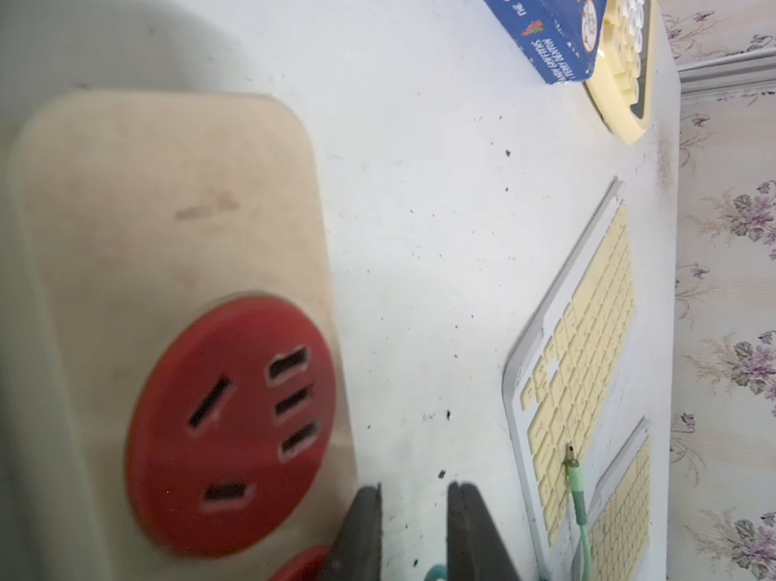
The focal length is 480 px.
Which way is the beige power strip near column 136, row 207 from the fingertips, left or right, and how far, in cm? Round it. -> Left by 4cm
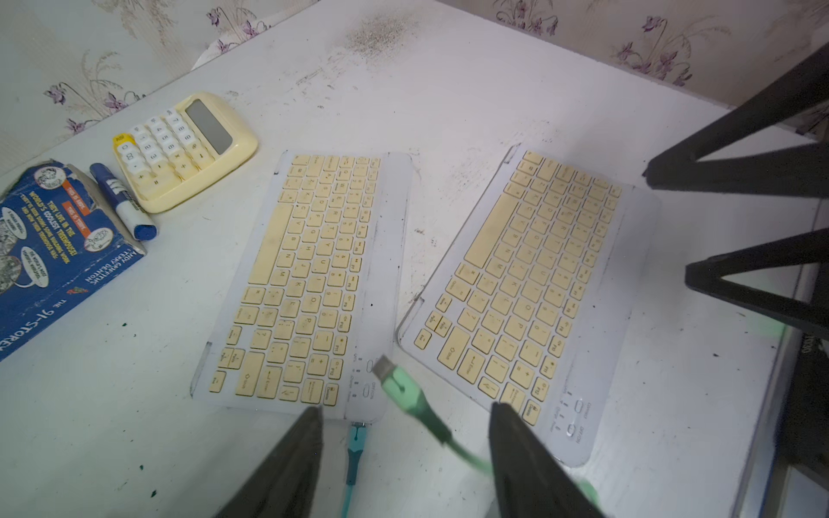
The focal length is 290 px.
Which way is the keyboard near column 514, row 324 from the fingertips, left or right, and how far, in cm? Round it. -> Right by 8cm
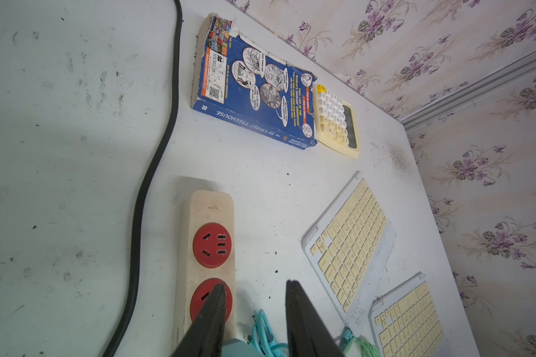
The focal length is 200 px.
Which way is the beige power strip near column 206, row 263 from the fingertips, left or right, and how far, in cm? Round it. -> Left by 4cm
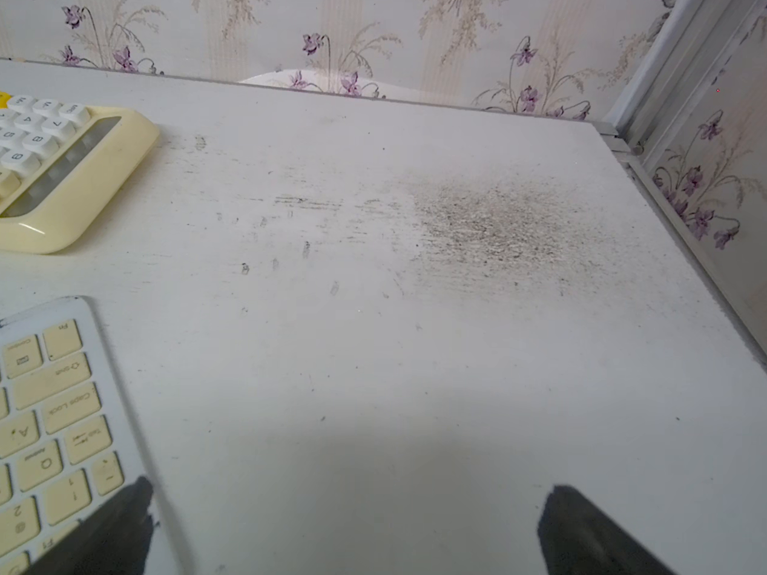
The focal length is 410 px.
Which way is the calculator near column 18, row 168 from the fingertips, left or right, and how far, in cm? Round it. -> Left by 19cm
